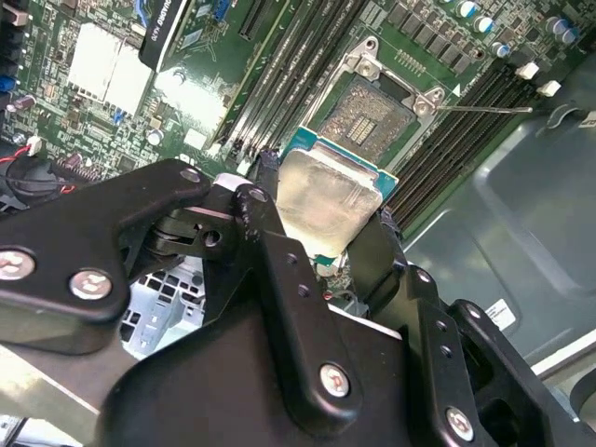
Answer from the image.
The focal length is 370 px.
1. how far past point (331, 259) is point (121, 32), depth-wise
By about 0.061 meters.
